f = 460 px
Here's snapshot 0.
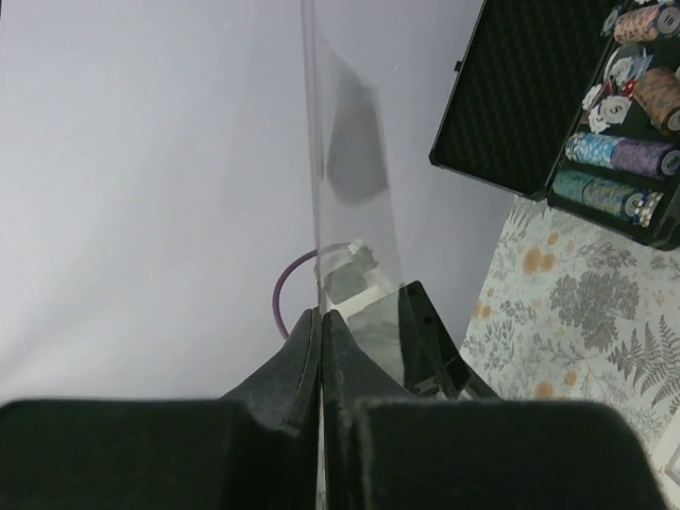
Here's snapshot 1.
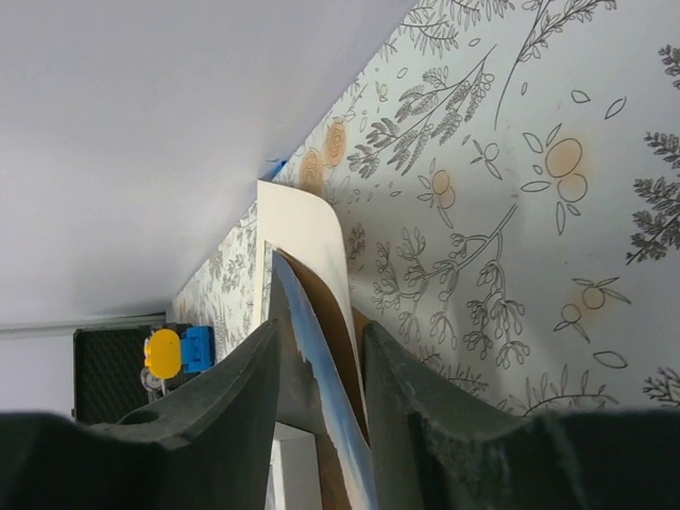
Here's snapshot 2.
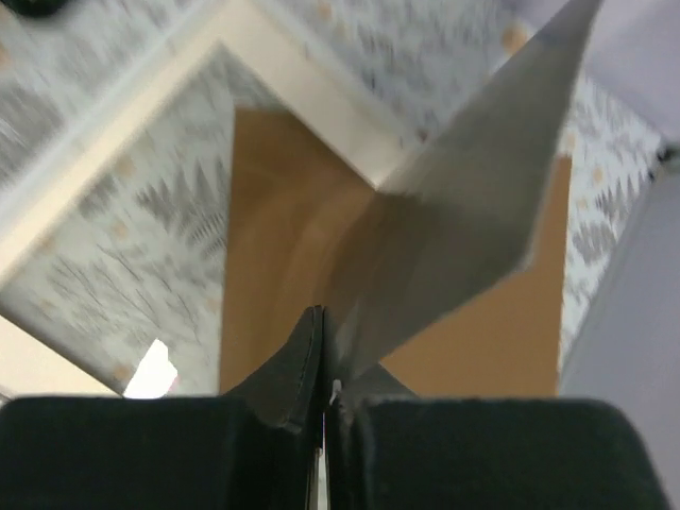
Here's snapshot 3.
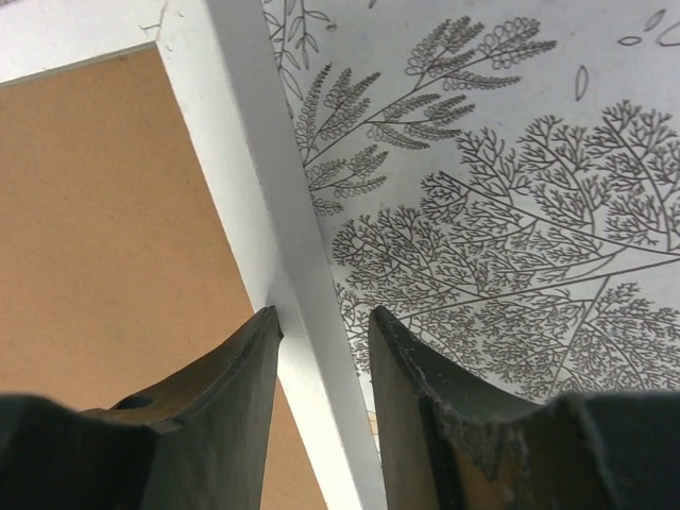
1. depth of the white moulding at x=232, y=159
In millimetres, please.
134 millimeters
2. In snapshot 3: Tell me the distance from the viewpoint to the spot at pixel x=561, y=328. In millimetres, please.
143 millimeters
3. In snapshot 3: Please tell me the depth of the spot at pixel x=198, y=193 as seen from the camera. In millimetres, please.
148 millimeters
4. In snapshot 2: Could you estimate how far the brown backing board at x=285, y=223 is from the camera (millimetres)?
461 millimeters
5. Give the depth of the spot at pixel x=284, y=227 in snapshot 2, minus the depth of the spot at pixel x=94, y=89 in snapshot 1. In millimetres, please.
216 millimeters
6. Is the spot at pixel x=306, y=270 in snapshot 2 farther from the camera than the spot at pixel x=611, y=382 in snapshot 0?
no
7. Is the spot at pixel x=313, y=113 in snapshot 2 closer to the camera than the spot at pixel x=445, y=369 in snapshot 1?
no
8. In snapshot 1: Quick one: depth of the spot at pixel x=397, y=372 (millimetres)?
91 millimeters
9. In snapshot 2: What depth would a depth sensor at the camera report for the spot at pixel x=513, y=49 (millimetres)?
547 millimeters
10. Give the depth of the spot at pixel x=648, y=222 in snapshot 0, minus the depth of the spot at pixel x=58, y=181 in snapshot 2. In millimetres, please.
102 millimeters
